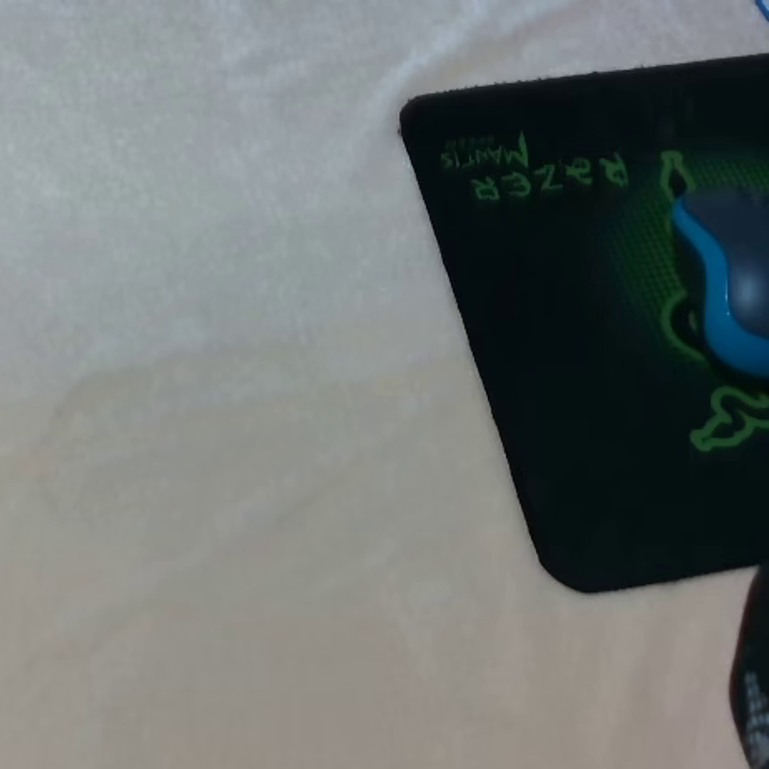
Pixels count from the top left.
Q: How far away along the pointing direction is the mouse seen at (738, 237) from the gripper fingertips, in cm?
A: That'd be 28.8 centimetres.
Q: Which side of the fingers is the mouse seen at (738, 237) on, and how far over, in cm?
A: Roughly 17.7 centimetres right for the mouse seen at (738, 237).
